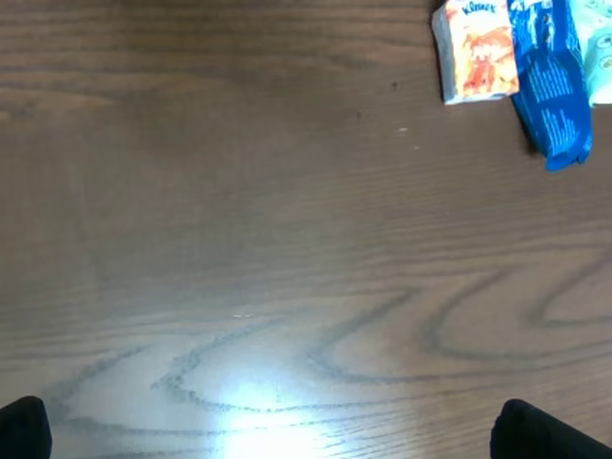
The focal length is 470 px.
Along the gripper's pointing direction, how far is the fingertip plane from the blue packet at [550, 100]?
[a] 0.595 meters
[b] 0.167 meters
[c] 0.089 meters
[d] 0.315 meters
Answer:
[d]
The orange packet at [471, 26] — how far ahead of the fingertips along the approach axis?
[a] 0.115 meters
[b] 0.193 meters
[c] 0.324 meters
[d] 0.544 meters
Answer:
[c]
With depth held fixed, what translation aligns the gripper with the blue packet at [550, 100]?
[a] right by 0.224 meters, up by 0.025 meters
[b] left by 0.224 meters, down by 0.025 meters
[c] right by 0.224 meters, down by 0.025 meters
[d] left by 0.224 meters, up by 0.025 meters
Answer:
[a]
